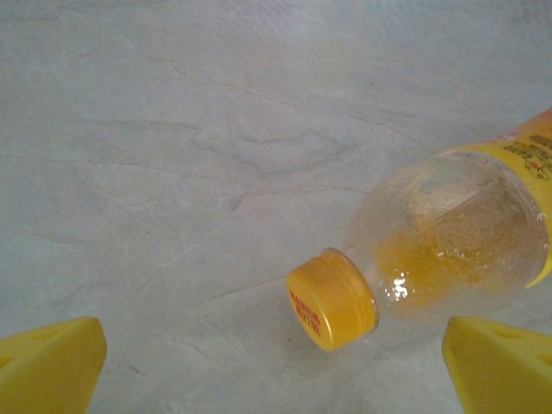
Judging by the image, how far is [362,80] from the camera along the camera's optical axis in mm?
249

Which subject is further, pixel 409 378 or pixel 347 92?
pixel 347 92

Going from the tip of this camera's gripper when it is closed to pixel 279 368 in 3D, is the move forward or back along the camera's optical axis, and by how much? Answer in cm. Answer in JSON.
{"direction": "forward", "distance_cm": 4.1}

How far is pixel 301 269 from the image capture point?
11.7 cm

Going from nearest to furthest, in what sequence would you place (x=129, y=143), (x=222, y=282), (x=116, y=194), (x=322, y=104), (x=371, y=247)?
(x=371, y=247) < (x=222, y=282) < (x=116, y=194) < (x=129, y=143) < (x=322, y=104)

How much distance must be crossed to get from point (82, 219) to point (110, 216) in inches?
0.53

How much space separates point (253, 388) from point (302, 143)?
136 millimetres

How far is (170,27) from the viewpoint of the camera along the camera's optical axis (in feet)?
0.915

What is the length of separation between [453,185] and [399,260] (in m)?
0.035

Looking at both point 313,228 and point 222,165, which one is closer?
point 313,228

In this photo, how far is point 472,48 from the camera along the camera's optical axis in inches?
11.26

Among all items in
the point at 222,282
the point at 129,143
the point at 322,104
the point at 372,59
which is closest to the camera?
the point at 222,282

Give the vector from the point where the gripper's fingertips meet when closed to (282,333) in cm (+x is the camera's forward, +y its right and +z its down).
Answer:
(4.9, 0.4, 1.7)

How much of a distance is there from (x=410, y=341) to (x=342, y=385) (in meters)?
0.036

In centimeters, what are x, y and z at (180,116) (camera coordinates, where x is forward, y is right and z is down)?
(21.6, -5.8, -5.9)

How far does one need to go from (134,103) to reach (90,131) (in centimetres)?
3.4

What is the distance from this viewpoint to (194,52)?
0.258 metres

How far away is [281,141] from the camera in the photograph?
208 mm

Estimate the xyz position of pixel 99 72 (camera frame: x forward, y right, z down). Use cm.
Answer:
(23.8, -12.2, -9.6)

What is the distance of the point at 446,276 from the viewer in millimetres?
112

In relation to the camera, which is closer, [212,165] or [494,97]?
[212,165]

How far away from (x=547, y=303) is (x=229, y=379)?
0.485 ft

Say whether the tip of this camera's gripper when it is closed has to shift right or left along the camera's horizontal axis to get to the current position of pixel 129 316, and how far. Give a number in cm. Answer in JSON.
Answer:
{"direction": "left", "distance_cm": 6.0}

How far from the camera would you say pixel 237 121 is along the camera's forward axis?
21.5 centimetres

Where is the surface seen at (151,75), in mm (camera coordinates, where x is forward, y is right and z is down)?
(239, -85, -94)

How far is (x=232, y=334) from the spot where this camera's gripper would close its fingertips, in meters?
0.053

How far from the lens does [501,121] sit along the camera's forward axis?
0.231 metres
